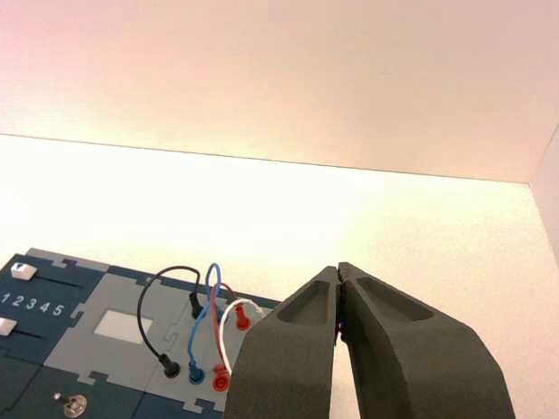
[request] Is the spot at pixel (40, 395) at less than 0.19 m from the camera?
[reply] No.
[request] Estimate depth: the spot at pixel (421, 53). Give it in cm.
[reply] 49.5 cm.
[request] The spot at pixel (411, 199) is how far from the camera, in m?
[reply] 0.589 m.
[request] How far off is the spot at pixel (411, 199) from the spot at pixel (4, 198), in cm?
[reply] 63.3 cm.
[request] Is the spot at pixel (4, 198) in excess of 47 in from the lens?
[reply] No.
